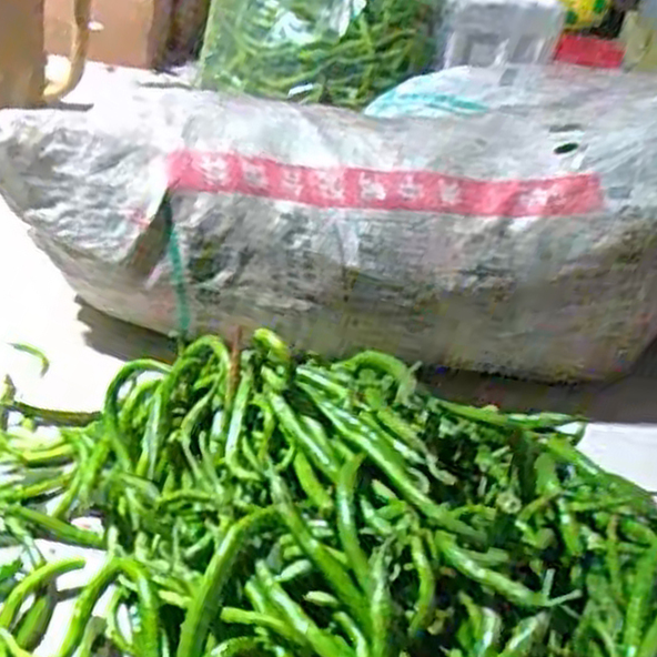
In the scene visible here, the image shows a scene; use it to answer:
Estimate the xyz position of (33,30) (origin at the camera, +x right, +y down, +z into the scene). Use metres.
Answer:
(-0.478, -0.482, 1.419)

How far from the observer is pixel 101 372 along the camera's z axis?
1.161 metres

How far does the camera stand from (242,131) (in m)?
1.096

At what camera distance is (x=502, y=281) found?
1.094 m

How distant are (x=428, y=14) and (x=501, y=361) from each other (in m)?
0.957

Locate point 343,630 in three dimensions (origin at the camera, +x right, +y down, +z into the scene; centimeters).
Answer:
(1.2, 23.2, 65.7)

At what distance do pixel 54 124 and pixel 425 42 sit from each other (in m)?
0.996

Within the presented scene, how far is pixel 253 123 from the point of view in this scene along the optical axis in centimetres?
111.5

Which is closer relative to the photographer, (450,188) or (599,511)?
(599,511)

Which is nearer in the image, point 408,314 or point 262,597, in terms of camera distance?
point 262,597

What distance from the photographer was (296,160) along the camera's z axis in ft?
3.570

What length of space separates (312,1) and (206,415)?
1.078m

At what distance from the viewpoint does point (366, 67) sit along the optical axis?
173.8 centimetres

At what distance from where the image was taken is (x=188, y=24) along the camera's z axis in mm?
2277

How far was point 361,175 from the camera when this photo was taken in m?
1.088

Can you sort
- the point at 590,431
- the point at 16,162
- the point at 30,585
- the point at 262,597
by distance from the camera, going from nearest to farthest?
the point at 262,597 < the point at 30,585 < the point at 16,162 < the point at 590,431

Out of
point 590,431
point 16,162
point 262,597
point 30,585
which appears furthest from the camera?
point 590,431

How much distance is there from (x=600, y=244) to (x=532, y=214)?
0.088m

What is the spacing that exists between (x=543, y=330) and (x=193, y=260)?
452mm

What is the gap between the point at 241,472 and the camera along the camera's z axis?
2.347 ft

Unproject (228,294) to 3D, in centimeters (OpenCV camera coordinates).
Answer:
(-12.6, -4.2, 109.3)

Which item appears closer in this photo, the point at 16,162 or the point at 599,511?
the point at 599,511

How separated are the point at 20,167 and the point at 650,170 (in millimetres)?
763
